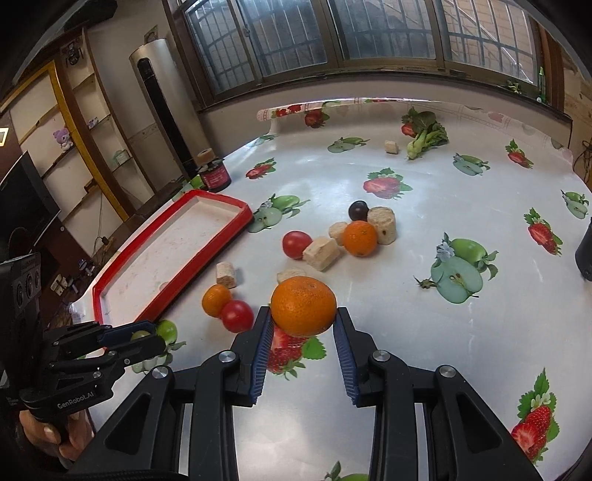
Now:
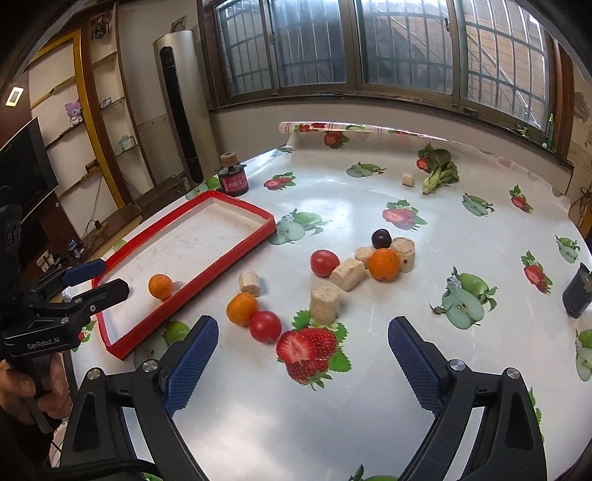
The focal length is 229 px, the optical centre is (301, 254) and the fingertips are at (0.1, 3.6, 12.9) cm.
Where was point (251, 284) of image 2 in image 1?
[224, 275]
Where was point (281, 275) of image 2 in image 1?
[256, 263]
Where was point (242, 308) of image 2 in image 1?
[215, 300]
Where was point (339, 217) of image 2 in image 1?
[317, 195]
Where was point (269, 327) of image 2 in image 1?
[239, 317]
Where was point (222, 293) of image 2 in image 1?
[203, 287]
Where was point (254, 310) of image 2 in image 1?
[227, 301]
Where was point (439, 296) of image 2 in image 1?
[427, 267]
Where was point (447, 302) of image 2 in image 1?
[437, 273]
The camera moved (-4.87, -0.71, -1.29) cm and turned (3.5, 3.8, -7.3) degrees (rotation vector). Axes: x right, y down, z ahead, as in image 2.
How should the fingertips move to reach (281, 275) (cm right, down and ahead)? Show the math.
Same point in image 1: (256, 263)
Lens distortion: small
With the camera's turn undone = (256, 263) rotated by (-3.5, -3.8, 7.3) degrees = (238, 270)
Parallax in x = 238 - 281 = -43 px
Pixels from centre = 238 - 301 = -63 px
Depth = (focal length * move right - pixels from centre * move ahead) / parallax = (229 * (-4.87) - (-63) * (-1.29)) / (-43) = (-1115.23 - 81.27) / (-43) = -1196.5 / (-43) = 27.8 cm
Right of the camera: about -2.6 cm
Down from the camera: about 2.5 cm
From the fingertips = (right, down, depth) - fingertips = (-2.6, 2.5, 27.8) - (0.1, 3.6, 12.9) = (-2.7, -1.1, 14.9) cm
Is that point where the fingertips would close? no
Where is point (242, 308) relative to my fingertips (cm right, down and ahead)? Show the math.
Same point in image 1: (215, 300)
Lens distortion: too large to triangulate
Estimated depth: about 21.7 cm
Right of the camera: about -5.8 cm
Down from the camera: about 5.3 cm
From the fingertips = (right, down, depth) - fingertips = (-5.8, 5.3, 21.7) - (0.1, 3.6, 12.9) = (-5.9, 1.7, 8.8) cm
Is that point where the fingertips would close? no
